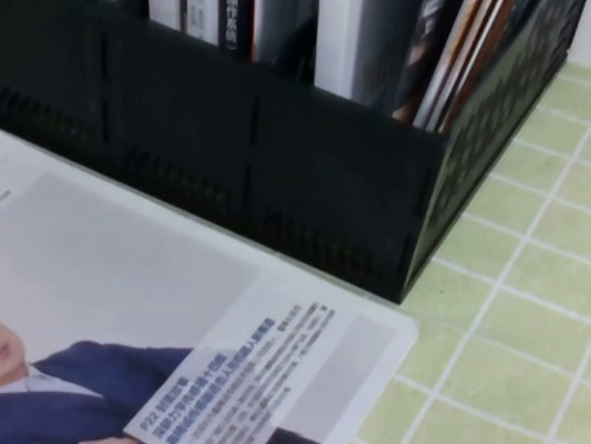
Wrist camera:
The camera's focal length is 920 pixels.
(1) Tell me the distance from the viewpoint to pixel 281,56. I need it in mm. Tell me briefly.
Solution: The z-distance from the camera to pixel 281,56 is 413 mm.
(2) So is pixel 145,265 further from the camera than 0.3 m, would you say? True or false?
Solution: True.
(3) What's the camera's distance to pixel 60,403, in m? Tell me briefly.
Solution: The camera is separated from pixel 60,403 by 0.373 m.
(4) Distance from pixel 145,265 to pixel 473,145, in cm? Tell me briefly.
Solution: The vector from pixel 473,145 to pixel 145,265 has a length of 16.6 cm.
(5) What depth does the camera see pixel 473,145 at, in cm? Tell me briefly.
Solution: From where the picture was taken, pixel 473,145 is about 44.8 cm away.
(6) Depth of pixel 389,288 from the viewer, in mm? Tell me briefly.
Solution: Pixel 389,288 appears at a camera distance of 433 mm.
